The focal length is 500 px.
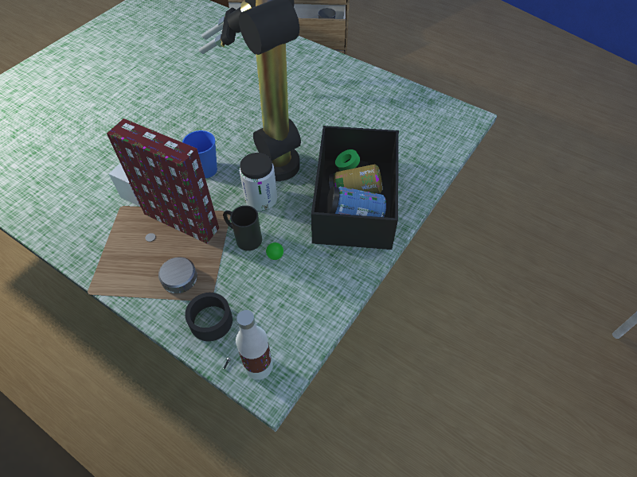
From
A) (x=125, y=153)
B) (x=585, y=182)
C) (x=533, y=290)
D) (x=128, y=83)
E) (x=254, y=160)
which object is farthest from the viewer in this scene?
(x=585, y=182)

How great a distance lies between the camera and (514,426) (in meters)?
1.66

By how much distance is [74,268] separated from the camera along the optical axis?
1213mm

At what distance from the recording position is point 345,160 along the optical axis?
4.461 feet

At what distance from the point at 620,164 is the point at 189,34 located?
199.6 cm

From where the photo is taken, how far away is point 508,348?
1.81 m

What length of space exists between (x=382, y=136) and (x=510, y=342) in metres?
0.98

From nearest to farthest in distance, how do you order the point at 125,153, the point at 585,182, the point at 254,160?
1. the point at 125,153
2. the point at 254,160
3. the point at 585,182

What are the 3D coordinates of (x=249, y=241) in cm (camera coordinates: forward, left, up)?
(120.8, 16.7, -0.7)

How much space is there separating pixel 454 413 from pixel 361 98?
1085mm

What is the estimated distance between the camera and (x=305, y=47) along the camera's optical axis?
1.73 meters

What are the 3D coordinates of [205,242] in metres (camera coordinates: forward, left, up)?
(1.249, 0.282, -0.011)

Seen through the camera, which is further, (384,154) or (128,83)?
(128,83)

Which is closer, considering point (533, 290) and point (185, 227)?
point (185, 227)

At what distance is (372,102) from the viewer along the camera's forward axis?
5.120ft

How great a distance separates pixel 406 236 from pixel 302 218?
10.69 inches

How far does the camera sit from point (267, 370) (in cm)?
103.1

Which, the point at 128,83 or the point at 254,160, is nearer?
the point at 254,160

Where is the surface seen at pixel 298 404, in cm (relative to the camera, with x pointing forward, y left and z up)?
(170.2, 6.7, -56.6)

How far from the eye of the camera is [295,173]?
137.5 cm

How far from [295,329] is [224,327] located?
15.4cm

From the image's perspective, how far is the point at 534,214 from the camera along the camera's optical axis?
85.49 inches

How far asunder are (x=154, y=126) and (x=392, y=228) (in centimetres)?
81.0
